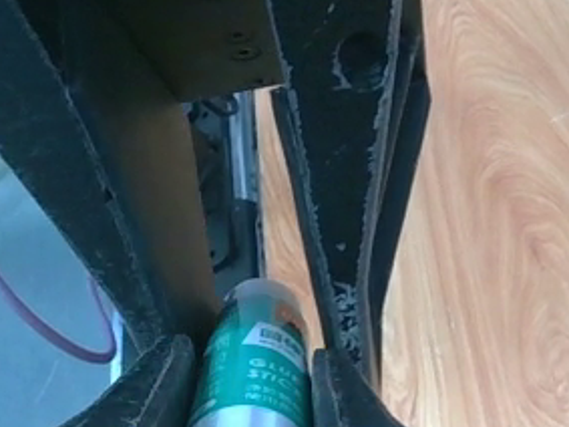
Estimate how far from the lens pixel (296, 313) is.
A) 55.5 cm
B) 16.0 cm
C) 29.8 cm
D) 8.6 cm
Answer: B) 16.0 cm
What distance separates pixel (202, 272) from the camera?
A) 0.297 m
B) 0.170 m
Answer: B) 0.170 m
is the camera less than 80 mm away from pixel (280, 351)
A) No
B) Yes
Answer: A) No
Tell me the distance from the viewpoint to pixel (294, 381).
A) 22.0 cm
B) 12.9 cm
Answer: B) 12.9 cm
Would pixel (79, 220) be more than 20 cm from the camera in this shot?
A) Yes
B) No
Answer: B) No
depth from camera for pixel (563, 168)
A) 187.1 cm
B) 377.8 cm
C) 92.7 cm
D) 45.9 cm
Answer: D) 45.9 cm
